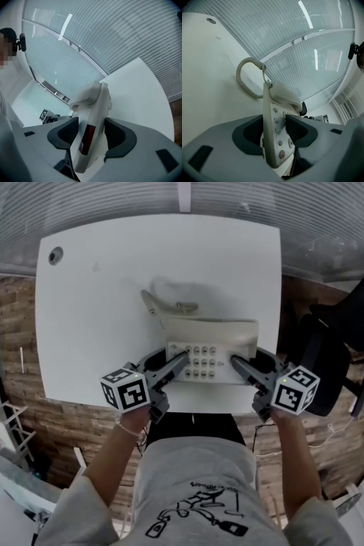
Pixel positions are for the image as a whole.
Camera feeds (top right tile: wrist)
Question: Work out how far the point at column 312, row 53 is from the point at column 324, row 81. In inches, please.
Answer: 24.9 inches

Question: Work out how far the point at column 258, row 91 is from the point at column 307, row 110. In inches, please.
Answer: 99.0 inches

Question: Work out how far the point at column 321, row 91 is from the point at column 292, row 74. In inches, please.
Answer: 34.9 inches

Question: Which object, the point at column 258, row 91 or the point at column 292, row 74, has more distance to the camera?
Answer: The point at column 292, row 74

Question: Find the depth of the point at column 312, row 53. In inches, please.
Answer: 15.3 inches

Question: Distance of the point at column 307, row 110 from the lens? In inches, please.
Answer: 78.6 inches

